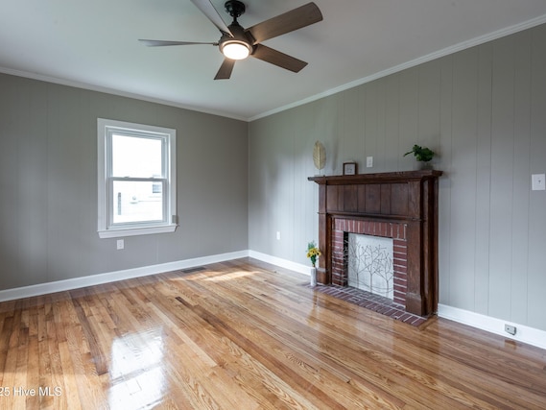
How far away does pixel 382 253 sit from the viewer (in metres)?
3.22

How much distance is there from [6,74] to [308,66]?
3.23 m

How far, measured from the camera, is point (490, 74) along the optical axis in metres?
2.40

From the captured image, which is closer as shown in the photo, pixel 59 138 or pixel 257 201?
pixel 59 138

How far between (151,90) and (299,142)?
2.09 m

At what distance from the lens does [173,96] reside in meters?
4.06

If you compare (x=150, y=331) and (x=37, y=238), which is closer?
(x=150, y=331)

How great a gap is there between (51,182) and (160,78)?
1.77 meters

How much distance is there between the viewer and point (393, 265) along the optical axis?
2.98 metres

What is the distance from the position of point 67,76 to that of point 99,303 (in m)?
2.57

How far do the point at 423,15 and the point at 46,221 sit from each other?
4.29 metres

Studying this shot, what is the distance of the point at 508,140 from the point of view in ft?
7.59

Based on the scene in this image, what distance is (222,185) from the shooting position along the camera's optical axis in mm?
4929

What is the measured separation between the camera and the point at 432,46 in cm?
259

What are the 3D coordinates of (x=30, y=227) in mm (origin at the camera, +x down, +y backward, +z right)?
(249, -3382, -2735)

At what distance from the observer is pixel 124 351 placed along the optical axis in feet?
7.21

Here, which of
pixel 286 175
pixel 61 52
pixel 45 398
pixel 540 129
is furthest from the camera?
pixel 286 175

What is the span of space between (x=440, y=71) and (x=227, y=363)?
122 inches

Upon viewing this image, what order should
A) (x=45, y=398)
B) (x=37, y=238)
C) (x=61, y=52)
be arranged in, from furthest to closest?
(x=37, y=238) > (x=61, y=52) > (x=45, y=398)

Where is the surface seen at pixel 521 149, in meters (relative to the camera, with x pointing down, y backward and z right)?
(-0.44, -2.24, 1.97)

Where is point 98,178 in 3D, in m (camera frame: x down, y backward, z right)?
(-0.34, -3.79, -2.22)

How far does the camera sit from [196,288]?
3.61 m
